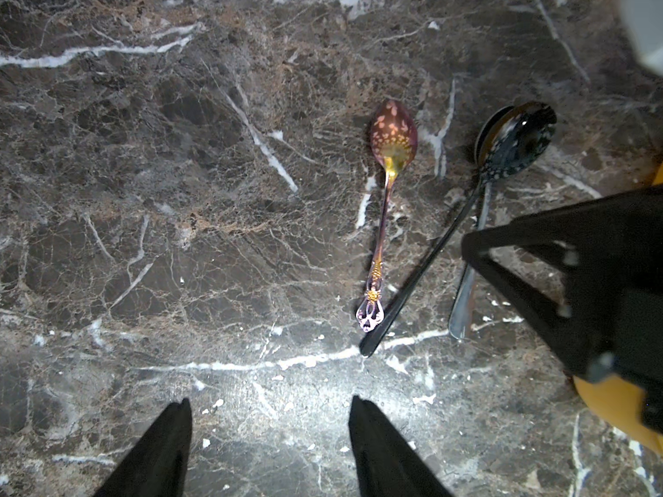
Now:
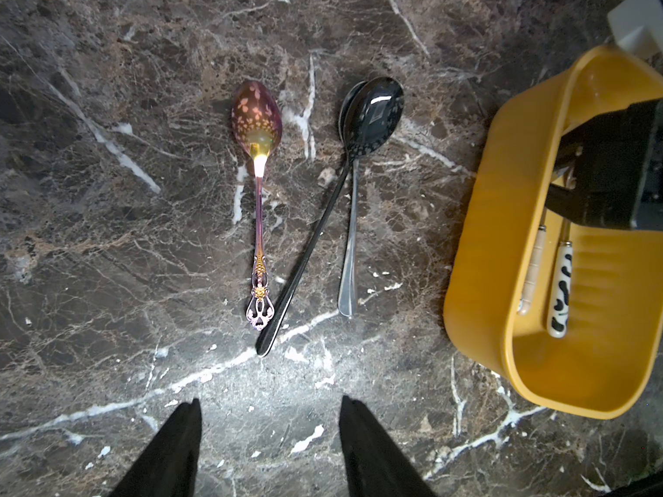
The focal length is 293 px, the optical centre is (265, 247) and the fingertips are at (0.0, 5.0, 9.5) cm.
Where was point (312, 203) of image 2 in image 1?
[435, 219]
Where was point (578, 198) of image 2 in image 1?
out of view
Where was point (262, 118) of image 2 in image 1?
[397, 133]
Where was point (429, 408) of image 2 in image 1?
[540, 463]
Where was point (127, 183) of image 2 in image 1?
[272, 180]
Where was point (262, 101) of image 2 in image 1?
[398, 119]
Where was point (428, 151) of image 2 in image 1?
[575, 183]
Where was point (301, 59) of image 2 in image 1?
[443, 82]
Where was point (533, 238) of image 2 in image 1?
out of view
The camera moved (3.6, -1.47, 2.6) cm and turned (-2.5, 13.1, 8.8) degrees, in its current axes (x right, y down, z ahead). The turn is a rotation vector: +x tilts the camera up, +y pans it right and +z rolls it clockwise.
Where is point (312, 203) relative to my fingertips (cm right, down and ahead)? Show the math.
Same point in image 1: (435, 219)
Lens distortion: small
With the camera's turn undone = (435, 219) rotated by (2.5, -13.1, -8.8) degrees = (349, 191)
Shift in x = 349 − 312 = 37 px
Pixels from centre = 349 − 265 = 84 px
Depth = (focal length × move right − pixels from centre × move ahead) ÷ shift = (293 × 3.6 − 84 × 2.6) ÷ 37 = (1054.8 − 218.4) ÷ 37 = 836.4 ÷ 37 = 22.6 cm
Right of the camera ≈ 3.6 cm
Down from the camera ≈ -3.2 cm
From the fingertips = (right, down, depth) − fingertips = (3.6, -3.2, 22.6) − (0.0, 5.0, 9.5) = (3.6, -8.2, 13.1) cm
Would the fingertips close on that exact spot? no
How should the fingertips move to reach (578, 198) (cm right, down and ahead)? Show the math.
Same point in image 1: out of view, so can't triangulate
Depth by eye ≈ 19.5 cm
Right of the camera ≈ 20.9 cm
Down from the camera ≈ -3.0 cm
From the fingertips = (right, down, depth) − fingertips = (20.9, -3.0, 19.5) − (0.0, 5.0, 9.5) = (20.9, -8.0, 10.0) cm
Would the fingertips close on that exact spot? no
